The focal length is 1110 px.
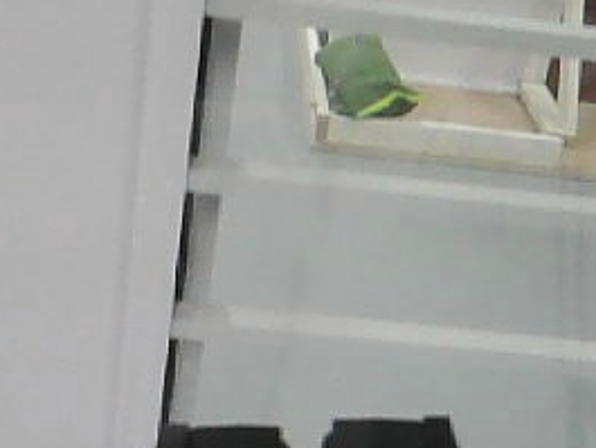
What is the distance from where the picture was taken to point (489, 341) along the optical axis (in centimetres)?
44.7

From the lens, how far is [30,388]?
1.406 ft

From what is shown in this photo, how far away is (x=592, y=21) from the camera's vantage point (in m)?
0.405

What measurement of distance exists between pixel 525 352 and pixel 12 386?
0.201m

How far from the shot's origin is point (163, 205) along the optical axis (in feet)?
1.298

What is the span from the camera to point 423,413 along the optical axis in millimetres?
474

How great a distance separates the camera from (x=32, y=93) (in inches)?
14.80

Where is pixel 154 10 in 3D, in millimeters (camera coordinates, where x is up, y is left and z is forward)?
(70, 47, 365)

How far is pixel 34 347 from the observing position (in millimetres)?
420

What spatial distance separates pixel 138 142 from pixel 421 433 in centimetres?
28.5

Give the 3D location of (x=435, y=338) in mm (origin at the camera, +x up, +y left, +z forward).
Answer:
(-46, -55, 448)

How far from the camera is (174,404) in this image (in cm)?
45.7

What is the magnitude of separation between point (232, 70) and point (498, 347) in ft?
0.502

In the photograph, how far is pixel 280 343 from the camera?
1.463 feet

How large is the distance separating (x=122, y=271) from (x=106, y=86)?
72 millimetres

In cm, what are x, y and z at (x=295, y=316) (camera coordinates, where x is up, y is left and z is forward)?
(-3.8, 0.1, 45.3)
